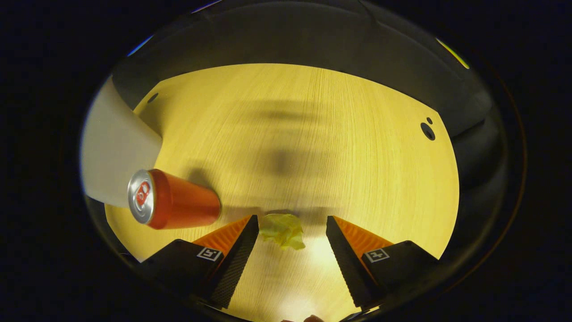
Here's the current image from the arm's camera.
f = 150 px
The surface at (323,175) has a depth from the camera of 17 cm.
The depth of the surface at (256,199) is 16 cm.
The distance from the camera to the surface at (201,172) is 18 cm.
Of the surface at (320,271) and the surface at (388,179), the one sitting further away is the surface at (388,179).
